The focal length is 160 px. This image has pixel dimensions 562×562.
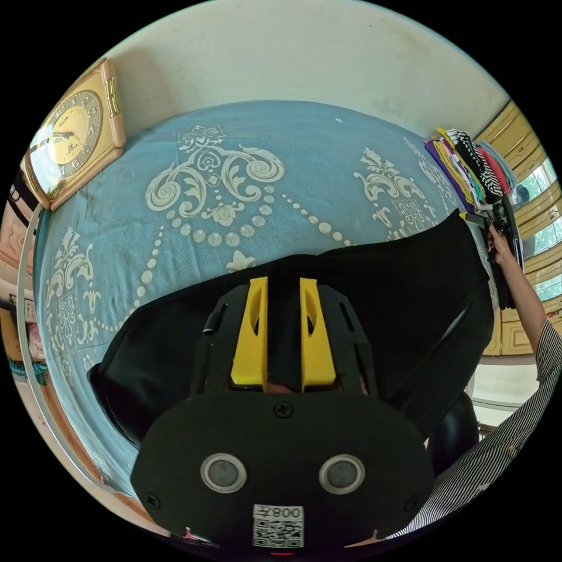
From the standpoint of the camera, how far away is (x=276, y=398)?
0.051 metres

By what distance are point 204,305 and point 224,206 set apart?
0.487ft

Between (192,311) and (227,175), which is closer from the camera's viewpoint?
(192,311)

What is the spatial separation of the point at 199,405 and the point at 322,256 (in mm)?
225

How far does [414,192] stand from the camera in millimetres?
316

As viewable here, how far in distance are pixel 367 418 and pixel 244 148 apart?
15.34 inches

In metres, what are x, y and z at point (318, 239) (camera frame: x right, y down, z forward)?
(0.055, -0.068, 0.237)

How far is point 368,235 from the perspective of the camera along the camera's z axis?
25.4 cm

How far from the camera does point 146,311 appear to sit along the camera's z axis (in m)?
0.177

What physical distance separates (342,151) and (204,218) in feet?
1.100

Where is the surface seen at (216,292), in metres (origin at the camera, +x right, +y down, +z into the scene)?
(-0.080, 0.008, 0.191)

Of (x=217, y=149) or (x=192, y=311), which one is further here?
(x=217, y=149)

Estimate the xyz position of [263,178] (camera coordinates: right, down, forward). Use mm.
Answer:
(-31, -181, 243)

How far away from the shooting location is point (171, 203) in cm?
21.2

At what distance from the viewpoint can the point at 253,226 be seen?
0.225m

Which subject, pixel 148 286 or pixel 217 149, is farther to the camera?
pixel 217 149

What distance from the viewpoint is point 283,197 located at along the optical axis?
0.242 meters

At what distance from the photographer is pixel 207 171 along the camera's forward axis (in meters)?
0.231

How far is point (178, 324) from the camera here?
18.0 centimetres
